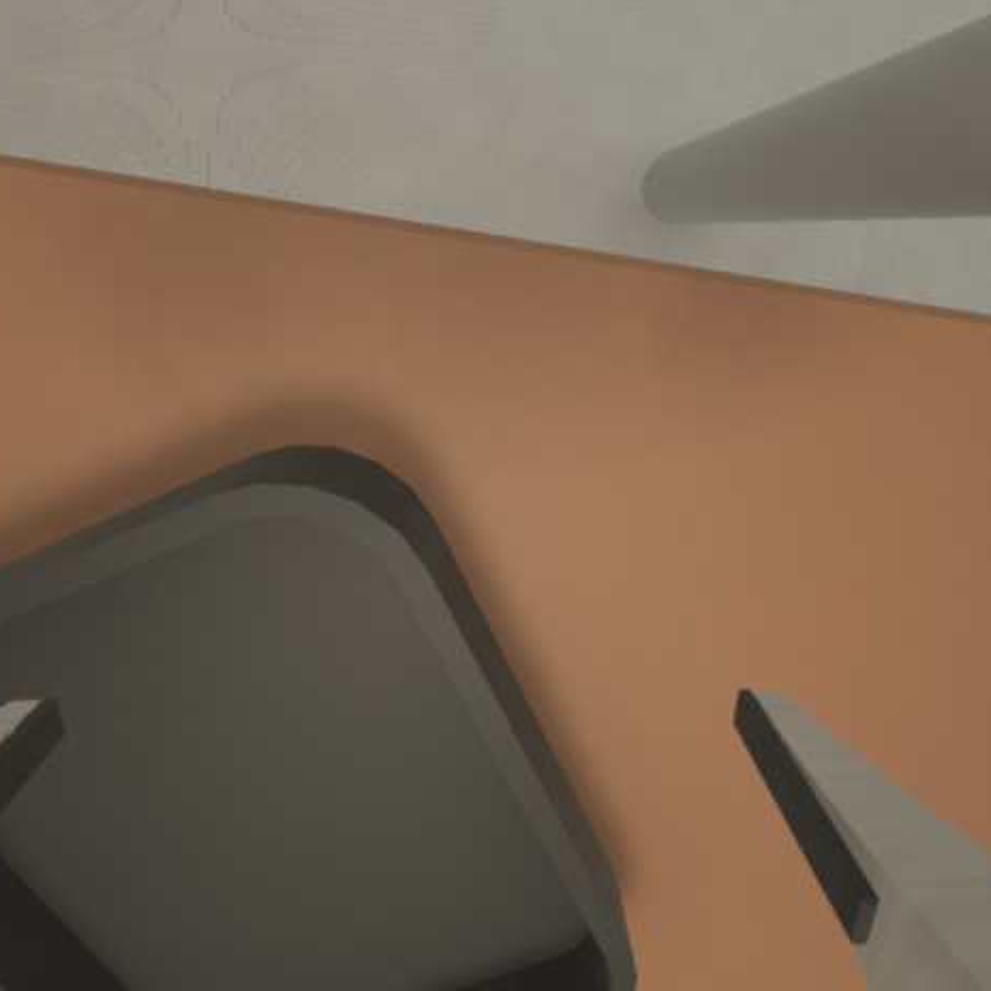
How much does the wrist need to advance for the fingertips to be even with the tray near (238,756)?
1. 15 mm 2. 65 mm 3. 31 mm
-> 2. 65 mm
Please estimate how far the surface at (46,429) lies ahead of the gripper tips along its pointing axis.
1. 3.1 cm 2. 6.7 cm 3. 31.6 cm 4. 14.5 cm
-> 2. 6.7 cm
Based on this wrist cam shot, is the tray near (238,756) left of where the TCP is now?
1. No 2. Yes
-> 2. Yes
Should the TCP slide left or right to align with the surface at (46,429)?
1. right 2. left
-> 2. left
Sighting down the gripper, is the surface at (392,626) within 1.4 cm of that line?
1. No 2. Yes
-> 1. No
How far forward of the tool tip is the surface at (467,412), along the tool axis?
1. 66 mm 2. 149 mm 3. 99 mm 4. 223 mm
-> 1. 66 mm
